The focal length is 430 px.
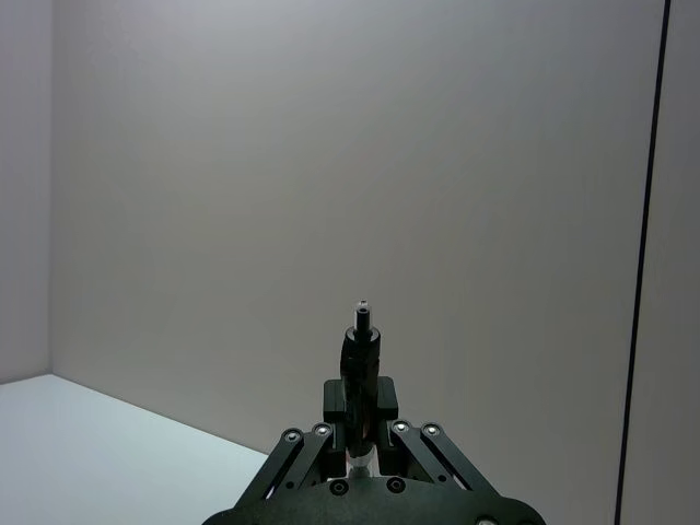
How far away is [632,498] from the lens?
1.244ft

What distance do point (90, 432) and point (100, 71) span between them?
22.24 inches

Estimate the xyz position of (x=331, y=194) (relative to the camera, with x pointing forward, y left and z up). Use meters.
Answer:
(0.510, 0.018, 0.081)

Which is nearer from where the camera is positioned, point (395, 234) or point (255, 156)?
point (395, 234)

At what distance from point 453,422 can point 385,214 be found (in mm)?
235

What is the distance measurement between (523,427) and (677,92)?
0.32 m

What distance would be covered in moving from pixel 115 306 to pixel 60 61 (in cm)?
44.4

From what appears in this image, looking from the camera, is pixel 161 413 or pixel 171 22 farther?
pixel 161 413

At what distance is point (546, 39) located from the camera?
1.278ft

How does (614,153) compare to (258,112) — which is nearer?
(614,153)

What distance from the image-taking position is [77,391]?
0.74m

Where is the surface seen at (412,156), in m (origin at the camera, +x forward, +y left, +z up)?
(0.459, -0.070, 0.113)

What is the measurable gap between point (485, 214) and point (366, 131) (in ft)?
0.53

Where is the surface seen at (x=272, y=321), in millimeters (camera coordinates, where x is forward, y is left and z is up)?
(566, 97, -76)

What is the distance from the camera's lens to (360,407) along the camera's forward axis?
133 mm

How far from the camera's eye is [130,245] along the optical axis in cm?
69.3

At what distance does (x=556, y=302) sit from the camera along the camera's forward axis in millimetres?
400

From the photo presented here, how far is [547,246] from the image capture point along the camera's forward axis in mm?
400

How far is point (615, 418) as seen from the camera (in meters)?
0.38

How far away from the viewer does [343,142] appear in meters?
0.50

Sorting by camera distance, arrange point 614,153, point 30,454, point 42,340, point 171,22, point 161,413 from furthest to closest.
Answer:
point 42,340 → point 161,413 → point 171,22 → point 30,454 → point 614,153

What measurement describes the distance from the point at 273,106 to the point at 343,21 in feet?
0.43

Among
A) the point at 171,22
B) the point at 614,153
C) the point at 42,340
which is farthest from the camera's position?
the point at 42,340
